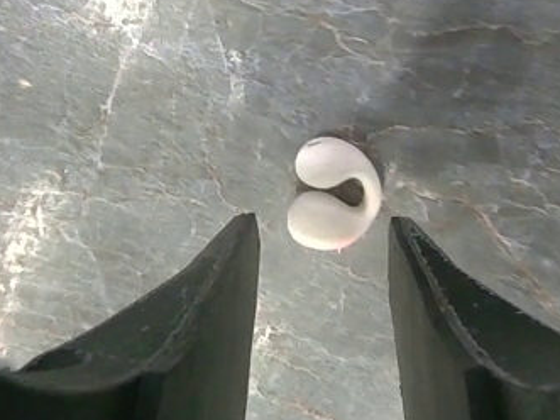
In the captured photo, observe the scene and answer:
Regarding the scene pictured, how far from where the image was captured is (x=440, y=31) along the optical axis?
145 millimetres

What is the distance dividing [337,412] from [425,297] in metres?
0.123

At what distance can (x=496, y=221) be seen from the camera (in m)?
0.166

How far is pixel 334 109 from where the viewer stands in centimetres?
16.0

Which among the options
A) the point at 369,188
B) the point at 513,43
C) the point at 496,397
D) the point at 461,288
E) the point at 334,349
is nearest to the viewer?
the point at 496,397

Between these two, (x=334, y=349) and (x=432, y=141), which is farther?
(x=334, y=349)

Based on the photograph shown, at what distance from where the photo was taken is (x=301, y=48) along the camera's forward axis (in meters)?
0.154

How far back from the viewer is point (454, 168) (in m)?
0.161

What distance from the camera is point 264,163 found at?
17.1cm

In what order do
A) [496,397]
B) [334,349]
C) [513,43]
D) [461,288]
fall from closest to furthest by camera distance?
[496,397]
[461,288]
[513,43]
[334,349]

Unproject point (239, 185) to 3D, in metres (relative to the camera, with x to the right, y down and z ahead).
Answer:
(-0.010, -0.007, 0.176)

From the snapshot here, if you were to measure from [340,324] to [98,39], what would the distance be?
10.1cm

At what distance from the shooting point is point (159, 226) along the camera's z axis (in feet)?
0.618

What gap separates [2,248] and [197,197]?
0.066 m

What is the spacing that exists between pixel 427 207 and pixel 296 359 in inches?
2.57

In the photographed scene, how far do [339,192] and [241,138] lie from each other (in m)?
0.029

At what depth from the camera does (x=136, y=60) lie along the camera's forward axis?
16.4cm

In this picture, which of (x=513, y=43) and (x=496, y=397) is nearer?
(x=496, y=397)

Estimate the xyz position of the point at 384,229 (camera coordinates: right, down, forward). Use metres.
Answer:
(0.028, 0.005, 0.174)

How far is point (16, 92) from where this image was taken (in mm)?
176

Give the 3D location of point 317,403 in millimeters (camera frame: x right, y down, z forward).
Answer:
(12, 59, 211)

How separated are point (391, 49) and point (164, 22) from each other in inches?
2.15

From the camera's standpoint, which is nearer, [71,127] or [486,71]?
[486,71]
